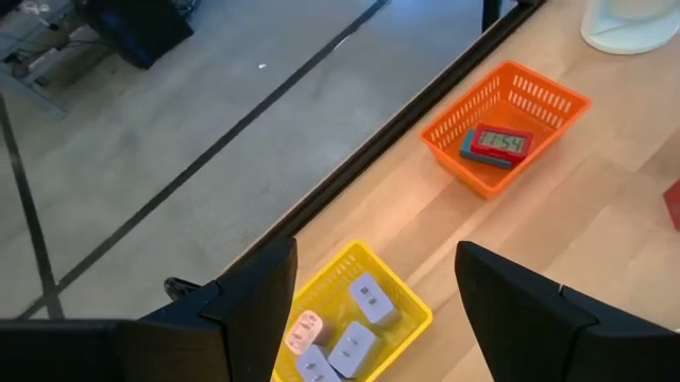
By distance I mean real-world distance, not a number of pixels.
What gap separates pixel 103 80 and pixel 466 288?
3148 millimetres

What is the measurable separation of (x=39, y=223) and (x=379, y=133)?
236.8 centimetres

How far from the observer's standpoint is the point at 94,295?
161.6 cm

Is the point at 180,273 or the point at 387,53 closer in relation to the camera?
the point at 180,273

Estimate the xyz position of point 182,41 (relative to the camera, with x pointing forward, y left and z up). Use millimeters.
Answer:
(2464, 1163, 1103)

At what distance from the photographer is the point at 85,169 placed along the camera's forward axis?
208.7 centimetres

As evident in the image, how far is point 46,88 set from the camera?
2.71 metres

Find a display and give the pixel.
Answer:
(496, 143)

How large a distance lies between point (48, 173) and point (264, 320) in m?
2.82

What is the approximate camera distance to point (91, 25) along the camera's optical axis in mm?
2131

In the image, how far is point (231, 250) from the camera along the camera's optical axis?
150.7cm

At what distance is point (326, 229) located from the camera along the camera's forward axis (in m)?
0.45

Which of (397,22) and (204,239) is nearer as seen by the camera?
(204,239)

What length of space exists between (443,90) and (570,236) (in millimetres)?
250

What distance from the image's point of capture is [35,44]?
233.7 centimetres

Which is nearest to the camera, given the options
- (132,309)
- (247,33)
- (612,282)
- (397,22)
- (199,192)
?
(612,282)

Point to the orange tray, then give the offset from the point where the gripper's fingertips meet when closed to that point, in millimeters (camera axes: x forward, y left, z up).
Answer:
[505,122], offset (336, -201, 113)

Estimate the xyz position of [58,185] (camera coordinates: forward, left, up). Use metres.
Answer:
(2.091, 1.747, 0.057)

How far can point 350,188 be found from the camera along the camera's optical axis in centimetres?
46.9

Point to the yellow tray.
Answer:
(367, 319)
